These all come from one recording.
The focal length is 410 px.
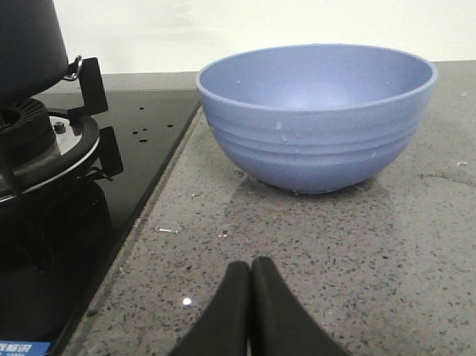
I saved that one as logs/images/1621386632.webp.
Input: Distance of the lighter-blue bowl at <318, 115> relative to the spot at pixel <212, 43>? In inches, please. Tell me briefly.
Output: I get 15.2 in.
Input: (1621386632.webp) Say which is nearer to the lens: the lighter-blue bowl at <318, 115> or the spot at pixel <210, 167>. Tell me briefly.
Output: Looks like the lighter-blue bowl at <318, 115>.
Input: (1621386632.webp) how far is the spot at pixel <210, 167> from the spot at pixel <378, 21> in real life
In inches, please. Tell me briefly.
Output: Close to 13.7 in.
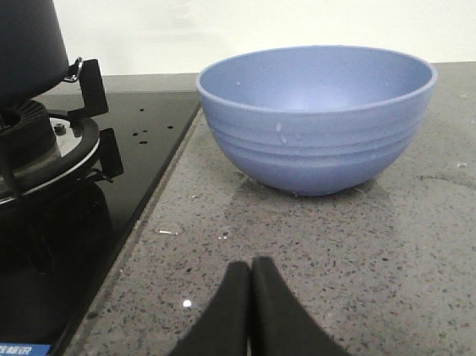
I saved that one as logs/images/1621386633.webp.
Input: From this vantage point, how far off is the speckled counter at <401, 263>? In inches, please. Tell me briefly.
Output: It's 8.2 in away.
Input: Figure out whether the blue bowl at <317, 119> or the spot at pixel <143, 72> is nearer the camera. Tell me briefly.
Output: The blue bowl at <317, 119> is closer to the camera.
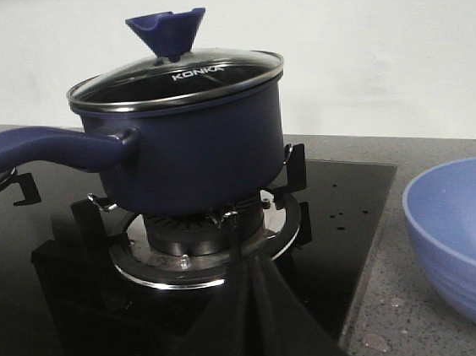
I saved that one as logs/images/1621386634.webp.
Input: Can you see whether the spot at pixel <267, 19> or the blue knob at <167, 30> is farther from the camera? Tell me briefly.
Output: I think the spot at pixel <267, 19>.
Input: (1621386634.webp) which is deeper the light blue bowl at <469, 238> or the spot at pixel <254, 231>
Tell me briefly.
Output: That's the spot at pixel <254, 231>.
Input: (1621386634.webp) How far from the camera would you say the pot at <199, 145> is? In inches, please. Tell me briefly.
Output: Estimated at 11.0 in.
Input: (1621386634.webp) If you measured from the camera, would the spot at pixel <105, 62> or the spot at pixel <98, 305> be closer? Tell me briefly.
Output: The spot at pixel <98, 305> is the nearer one.
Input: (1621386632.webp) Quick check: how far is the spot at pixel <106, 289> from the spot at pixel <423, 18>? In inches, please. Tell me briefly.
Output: Approximately 19.8 in.
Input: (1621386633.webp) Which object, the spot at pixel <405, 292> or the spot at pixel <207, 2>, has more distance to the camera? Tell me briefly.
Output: The more distant is the spot at pixel <207, 2>.
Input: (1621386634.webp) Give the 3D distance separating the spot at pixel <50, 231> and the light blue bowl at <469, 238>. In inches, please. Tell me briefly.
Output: About 15.5 in, straight-line.
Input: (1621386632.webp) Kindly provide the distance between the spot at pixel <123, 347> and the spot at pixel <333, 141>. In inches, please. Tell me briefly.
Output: They're about 5.4 in apart.
